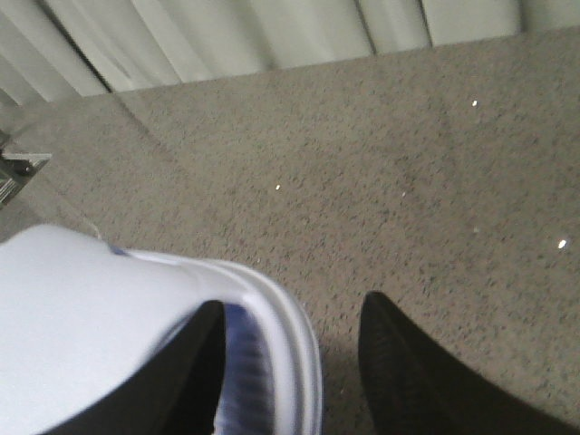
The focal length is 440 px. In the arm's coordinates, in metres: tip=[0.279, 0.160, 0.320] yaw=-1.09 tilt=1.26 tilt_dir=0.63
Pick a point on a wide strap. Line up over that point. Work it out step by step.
Wide strap: pixel (81, 316)
Spot straight below the gripper: (325, 365)
Error right in the picture ≈ -0.073 m
Error up in the picture ≈ 0.021 m
Picture right, in the arm's axes = (cos(yaw), sin(yaw)) = (cos(-1.09), sin(-1.09)) = (0.462, -0.887)
Picture up, in the arm's axes = (-sin(yaw), cos(yaw)) = (0.887, 0.462)
Move = error right × picture right + error up × picture up = -0.073 × (0.462, -0.887) + 0.021 × (0.887, 0.462) = (-0.015, 0.074) m
Target = tip + move = (0.279, 0.160) + (-0.015, 0.074) = (0.264, 0.234) m
Length of the move = √((-0.015)² + 0.074²) = 0.076 m
Lined up before the move (within 0.02 m)? 0.076 ≥ 0.02, so no
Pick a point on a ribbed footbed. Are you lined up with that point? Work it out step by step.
Ribbed footbed: pixel (246, 381)
Spot straight below the gripper: (325, 365)
Error right in the picture ≈ -0.023 m
Error up in the picture ≈ -0.003 m
Picture right, in the arm's axes = (cos(yaw), sin(yaw)) = (cos(-1.09), sin(-1.09)) = (0.462, -0.887)
Picture up, in the arm's axes = (-sin(yaw), cos(yaw)) = (0.887, 0.462)
Move = error right × picture right + error up × picture up = -0.023 × (0.462, -0.887) + (-0.003) × (0.887, 0.462) = (-0.013, 0.019) m
Target = tip + move = (0.279, 0.160) + (-0.013, 0.019) = (0.266, 0.179) m
Length of the move = √((-0.013)² + 0.019²) = 0.023 m
Lined up (within 0.02 m)? 0.023 ≥ 0.02, so no
